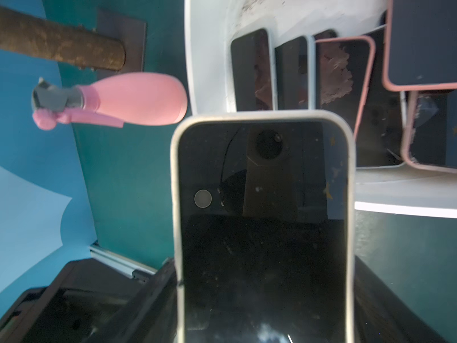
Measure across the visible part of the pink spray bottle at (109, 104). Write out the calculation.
Physical size ≈ 6.4 cm
Edge pixels: (108, 77), (111, 126)
Size in pixels = sqrt((111 - 108)^2 + (126 - 77)^2) = 49 px
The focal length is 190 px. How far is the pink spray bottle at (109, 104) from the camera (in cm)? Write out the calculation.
Depth = focal length * physical size / size in pixels = 190 * 6.4 / 49 = 24.8 cm
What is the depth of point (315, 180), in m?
0.076
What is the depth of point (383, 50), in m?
0.202
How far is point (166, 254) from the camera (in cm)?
47.8
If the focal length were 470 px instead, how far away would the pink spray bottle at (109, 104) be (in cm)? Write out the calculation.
Depth = focal length * physical size / size in pixels = 470 * 6.4 / 49 = 61.4 cm
